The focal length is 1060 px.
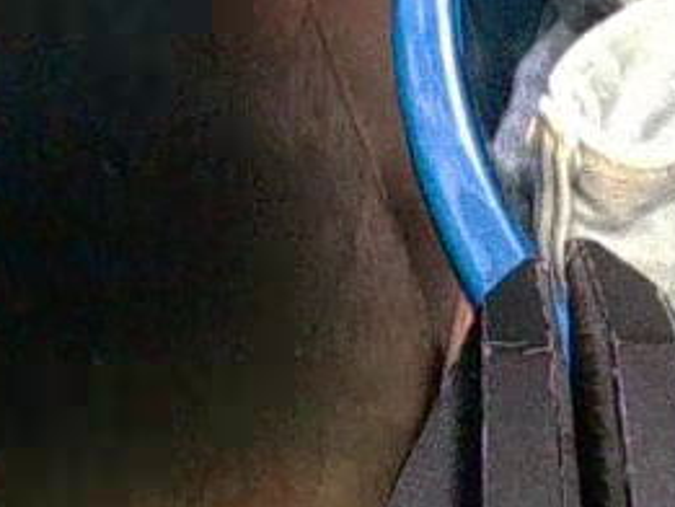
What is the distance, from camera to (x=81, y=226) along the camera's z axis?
0.654ft

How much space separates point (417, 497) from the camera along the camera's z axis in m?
0.080

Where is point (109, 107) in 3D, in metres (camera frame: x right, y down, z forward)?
(-0.043, -0.028, 0.203)

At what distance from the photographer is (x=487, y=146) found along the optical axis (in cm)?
20.3

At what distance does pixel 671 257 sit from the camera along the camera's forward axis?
7.63 inches

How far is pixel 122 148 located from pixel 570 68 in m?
0.088

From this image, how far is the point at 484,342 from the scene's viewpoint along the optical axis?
0.090 metres

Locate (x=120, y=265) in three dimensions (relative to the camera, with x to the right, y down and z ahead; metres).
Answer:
(-0.043, 0.002, 0.216)

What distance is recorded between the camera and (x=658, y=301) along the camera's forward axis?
0.308 ft

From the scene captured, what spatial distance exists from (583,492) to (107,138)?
0.467 ft

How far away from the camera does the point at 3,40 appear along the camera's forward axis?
0.550 feet

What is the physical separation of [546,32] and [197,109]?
0.108 metres

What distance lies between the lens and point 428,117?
0.677 feet

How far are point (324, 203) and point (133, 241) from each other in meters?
0.133

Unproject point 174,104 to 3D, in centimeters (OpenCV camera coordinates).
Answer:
(-3.5, -3.2, 23.0)

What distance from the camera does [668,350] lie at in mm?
87
